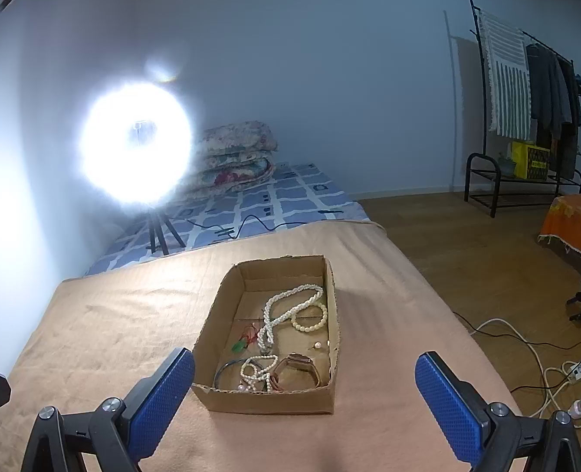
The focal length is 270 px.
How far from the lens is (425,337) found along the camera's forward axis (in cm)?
33.2

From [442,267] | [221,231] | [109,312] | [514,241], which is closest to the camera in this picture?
[109,312]

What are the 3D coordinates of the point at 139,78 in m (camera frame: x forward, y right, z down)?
(1.333, -0.985, -1.072)

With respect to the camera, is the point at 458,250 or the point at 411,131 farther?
the point at 411,131

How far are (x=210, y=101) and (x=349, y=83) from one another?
2.927ft

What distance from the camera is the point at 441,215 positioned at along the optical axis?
1.493 metres

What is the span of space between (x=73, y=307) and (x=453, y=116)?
2.426 metres

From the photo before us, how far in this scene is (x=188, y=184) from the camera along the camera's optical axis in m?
1.215

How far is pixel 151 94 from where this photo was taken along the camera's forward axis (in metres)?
0.585

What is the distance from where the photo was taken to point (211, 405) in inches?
10.21

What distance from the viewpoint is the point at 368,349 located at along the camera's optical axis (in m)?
0.333

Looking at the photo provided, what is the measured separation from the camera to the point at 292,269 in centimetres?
46.9

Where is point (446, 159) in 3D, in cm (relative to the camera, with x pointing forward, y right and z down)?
(179.6, 121.0, -64.2)

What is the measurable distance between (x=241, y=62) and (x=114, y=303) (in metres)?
1.531

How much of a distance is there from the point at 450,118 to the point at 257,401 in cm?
219.0

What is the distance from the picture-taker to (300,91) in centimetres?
153.6

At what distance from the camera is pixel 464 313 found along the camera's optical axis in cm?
74.1

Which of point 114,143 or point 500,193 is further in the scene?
point 500,193

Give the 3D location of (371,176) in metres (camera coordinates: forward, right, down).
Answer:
(1.834, 0.575, -0.437)

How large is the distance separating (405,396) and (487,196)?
205.2cm

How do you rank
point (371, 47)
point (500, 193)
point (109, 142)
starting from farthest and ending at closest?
1. point (500, 193)
2. point (371, 47)
3. point (109, 142)

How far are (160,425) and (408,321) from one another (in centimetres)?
38.0

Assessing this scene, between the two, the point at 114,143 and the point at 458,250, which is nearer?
the point at 114,143
